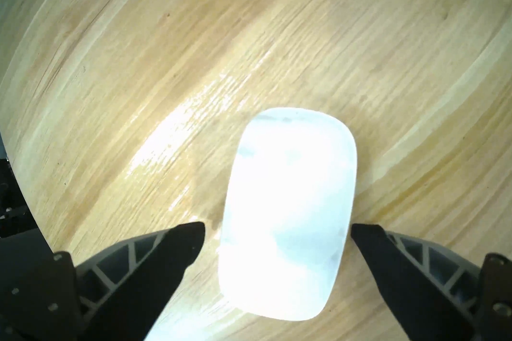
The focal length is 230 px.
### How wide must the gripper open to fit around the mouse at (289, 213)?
approx. 2.3 in

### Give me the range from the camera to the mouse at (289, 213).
approx. 4.2 in

